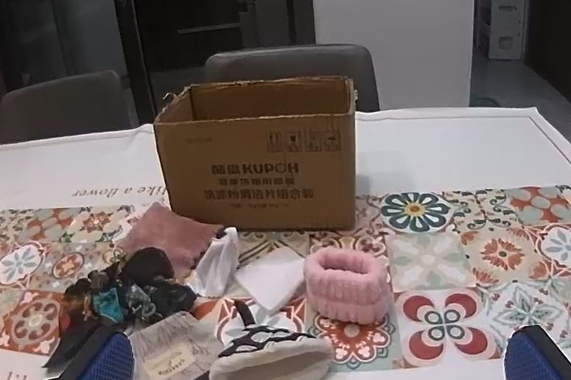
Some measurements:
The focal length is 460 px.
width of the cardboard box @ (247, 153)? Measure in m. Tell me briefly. That'd be about 0.230 m.
